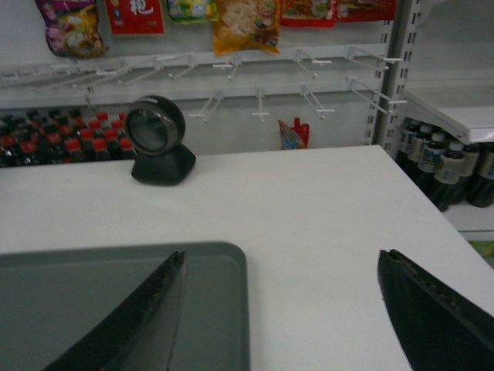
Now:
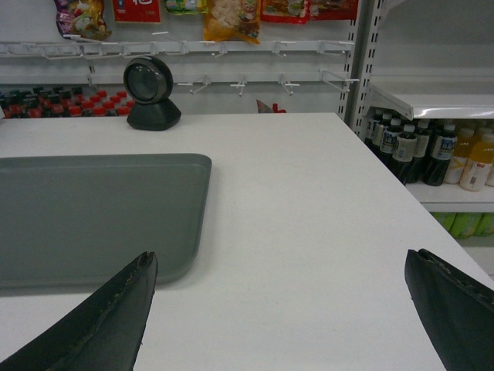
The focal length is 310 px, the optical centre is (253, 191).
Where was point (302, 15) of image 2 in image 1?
[328, 17]
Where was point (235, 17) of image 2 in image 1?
[250, 24]
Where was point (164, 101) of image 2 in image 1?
[175, 149]
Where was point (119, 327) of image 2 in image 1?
on the gripper
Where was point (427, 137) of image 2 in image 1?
[476, 154]
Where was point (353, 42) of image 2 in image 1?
[386, 44]
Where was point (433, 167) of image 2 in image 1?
[481, 187]
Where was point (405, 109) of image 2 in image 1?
[458, 130]
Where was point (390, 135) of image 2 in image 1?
[432, 152]
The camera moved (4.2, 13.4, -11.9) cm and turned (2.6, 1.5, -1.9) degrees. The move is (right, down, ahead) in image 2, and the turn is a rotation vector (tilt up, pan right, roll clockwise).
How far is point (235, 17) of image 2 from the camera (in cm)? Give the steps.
Match in image 1: (250, 24)
Lens distortion: small
Without the rotation = (250, 24) rotated by (-2.6, -1.5, 1.9) degrees = (247, 42)
Disparity in y = 42 - 17 = 25 px
Pixels from centre = 42 - 191 = -149 px
Depth = (focal length * move down - pixels from centre * move ahead) / disparity = (310 * 13.4 - (-149) * (-11.9)) / 25 = (4154 - 1773.1) / 25 = 2380.9 / 25 = 95.2 cm
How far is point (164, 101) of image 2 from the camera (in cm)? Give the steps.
Match in image 1: (175, 149)
Lens distortion: small
Without the rotation = (175, 149) rotated by (-2.6, -1.5, 1.9) degrees = (168, 160)
Disparity in y = 160 - 101 = 59 px
Pixels from centre = 160 - 191 = -31 px
Depth = (focal length * move down - pixels from centre * move ahead) / disparity = (310 * 13.4 - (-31) * (-11.9)) / 59 = (4154 - 368.9) / 59 = 3785.1 / 59 = 64.2 cm
